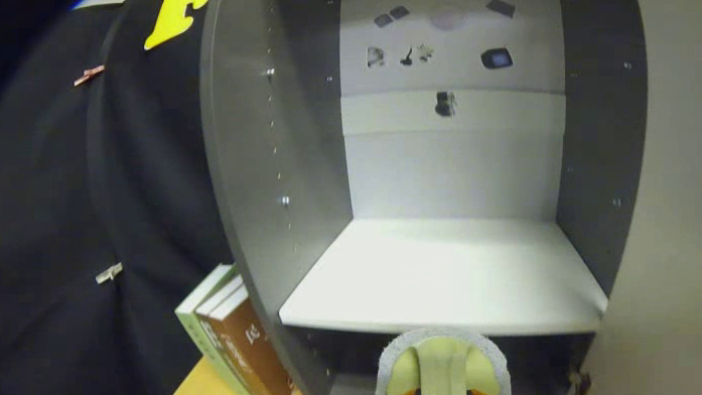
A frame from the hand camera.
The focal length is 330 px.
Can the camera see the cabinet right now? (Y/N)
Y.
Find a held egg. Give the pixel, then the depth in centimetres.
I can't see the held egg here.
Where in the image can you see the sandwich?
The camera can't see the sandwich from here.
Compared with pixel (x=555, y=36), is pixel (x=265, y=387) farther from the camera? (Y/N)
Y.
